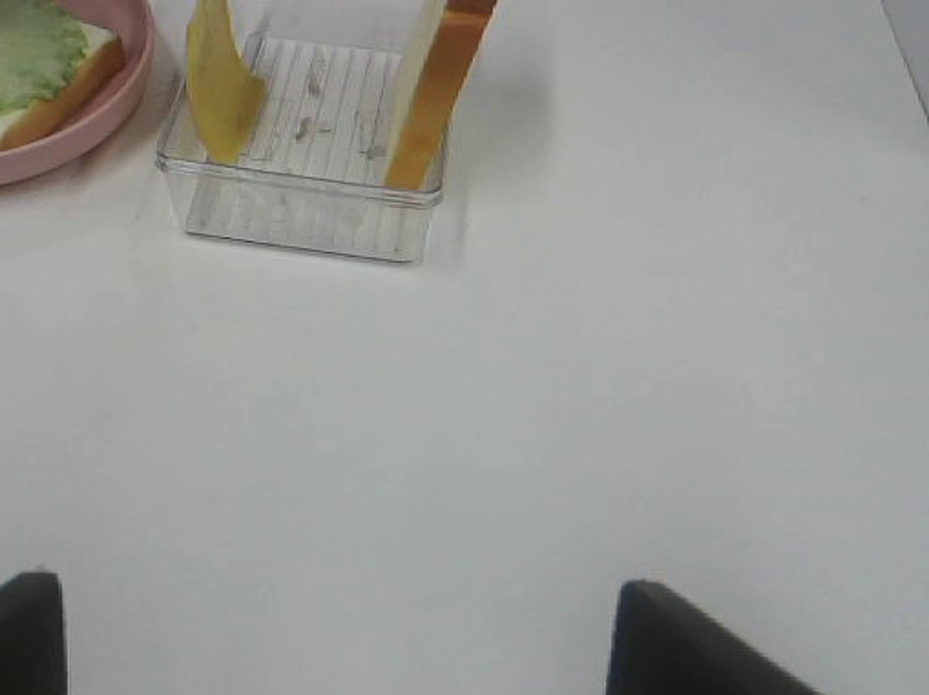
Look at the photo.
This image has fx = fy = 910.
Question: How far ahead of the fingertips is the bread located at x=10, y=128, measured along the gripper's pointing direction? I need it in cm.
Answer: 37.4 cm

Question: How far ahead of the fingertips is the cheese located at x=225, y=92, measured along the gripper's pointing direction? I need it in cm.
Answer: 39.7 cm

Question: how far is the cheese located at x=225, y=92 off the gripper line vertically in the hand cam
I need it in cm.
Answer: up by 5.5 cm

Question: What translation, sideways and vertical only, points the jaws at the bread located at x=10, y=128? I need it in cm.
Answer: left by 15.8 cm, up by 3.9 cm

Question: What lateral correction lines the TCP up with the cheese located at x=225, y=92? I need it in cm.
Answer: left by 5.4 cm

